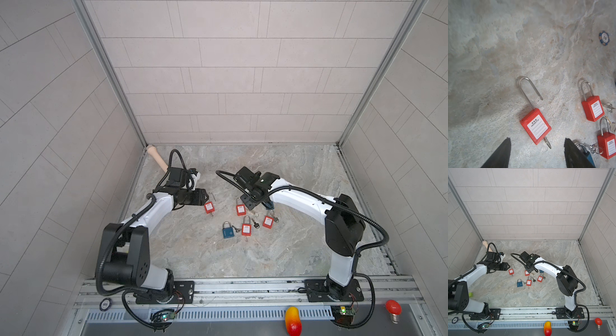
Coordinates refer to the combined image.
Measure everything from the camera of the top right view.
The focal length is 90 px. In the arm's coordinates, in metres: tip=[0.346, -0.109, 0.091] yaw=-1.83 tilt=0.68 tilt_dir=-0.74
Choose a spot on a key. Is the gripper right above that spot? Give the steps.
Key: pixel (547, 143)
Going straight down, the gripper lands at: (522, 127)
Error right in the image ≈ 0.047 m
Error up in the image ≈ -0.031 m
Image right, in the arm's axes = (cos(yaw), sin(yaw)) = (cos(-1.83), sin(-1.83)) = (-0.256, -0.967)
Image up, in the arm's axes = (-sin(yaw), cos(yaw)) = (0.967, -0.256)
Move = error right * image right + error up * image up = 0.047 * (-0.256, -0.967) + (-0.031) * (0.967, -0.256) = (-0.042, -0.038) m
Goal = tip + move = (0.346, -0.109) + (-0.042, -0.038) = (0.304, -0.147) m
Distance to move = sqrt((-0.042)^2 + (-0.038)^2) = 0.057 m
Lined up (within 0.02 m)? 0.057 >= 0.02, so no
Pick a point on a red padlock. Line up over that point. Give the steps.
Red padlock: pixel (535, 127)
Going straight down, the gripper lands at: (522, 127)
Error right in the image ≈ 0.023 m
Error up in the image ≈ -0.003 m
Image right, in the arm's axes = (cos(yaw), sin(yaw)) = (cos(-1.83), sin(-1.83)) = (-0.256, -0.967)
Image up, in the arm's axes = (-sin(yaw), cos(yaw)) = (0.967, -0.256)
Move = error right * image right + error up * image up = 0.023 * (-0.256, -0.967) + (-0.003) * (0.967, -0.256) = (-0.009, -0.021) m
Goal = tip + move = (0.346, -0.109) + (-0.009, -0.021) = (0.337, -0.130) m
Distance to move = sqrt((-0.009)^2 + (-0.021)^2) = 0.023 m
Lined up before moving (within 0.02 m)? 0.023 >= 0.02, so no
